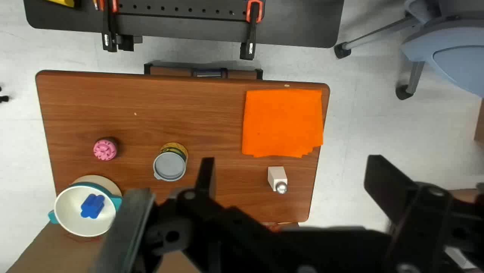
Q1. In the real world, how wide is the orange cloth at 283,116? Answer in inches. Roughly is fine. Number only.
A1. 7

